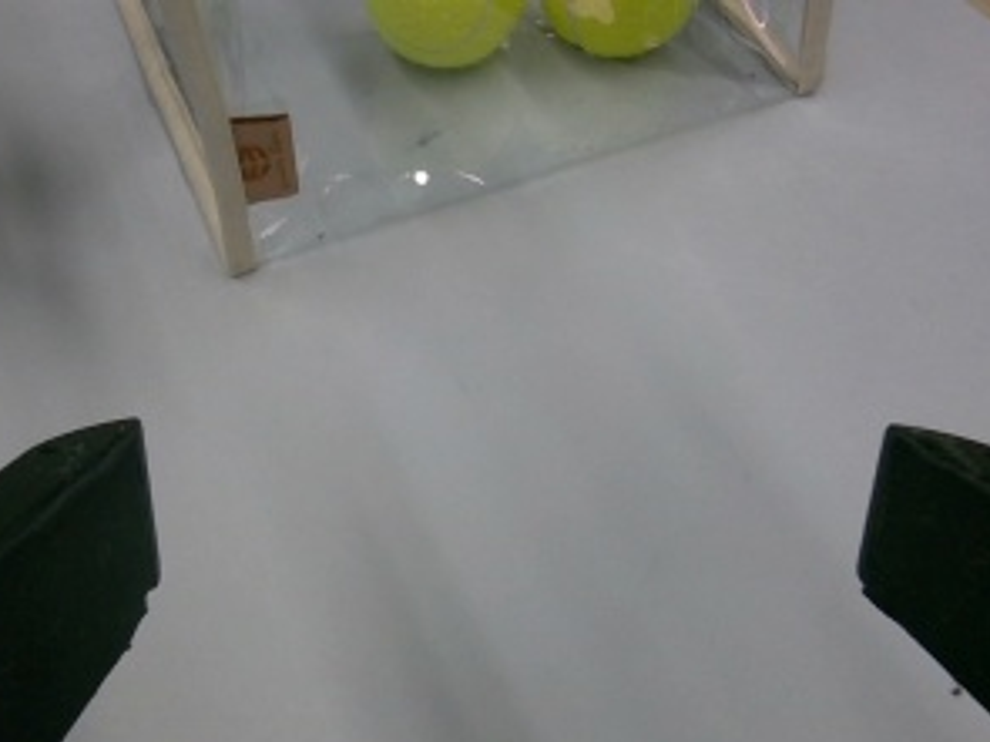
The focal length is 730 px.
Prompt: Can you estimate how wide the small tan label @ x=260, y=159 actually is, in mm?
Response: 16

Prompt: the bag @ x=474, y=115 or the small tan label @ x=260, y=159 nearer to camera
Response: small tan label

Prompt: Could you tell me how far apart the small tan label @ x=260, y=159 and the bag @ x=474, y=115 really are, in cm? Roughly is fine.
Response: 11

